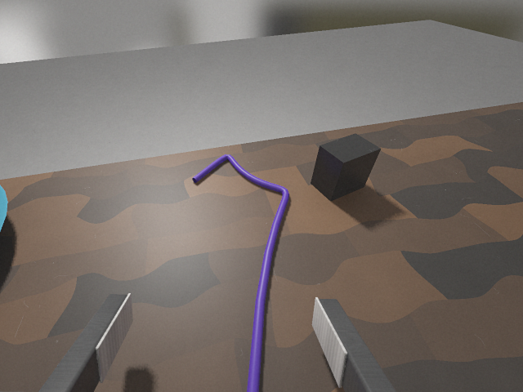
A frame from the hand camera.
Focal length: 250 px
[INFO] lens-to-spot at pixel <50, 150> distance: 1.76 m
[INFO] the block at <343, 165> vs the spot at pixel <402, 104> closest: The block at <343, 165>
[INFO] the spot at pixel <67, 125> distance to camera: 2.04 m
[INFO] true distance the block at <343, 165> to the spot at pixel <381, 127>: 0.16 m
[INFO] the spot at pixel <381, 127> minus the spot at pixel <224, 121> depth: -1.82 m
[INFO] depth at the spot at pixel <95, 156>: 1.73 m
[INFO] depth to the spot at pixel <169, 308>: 0.16 m
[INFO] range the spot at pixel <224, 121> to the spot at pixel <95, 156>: 1.05 m
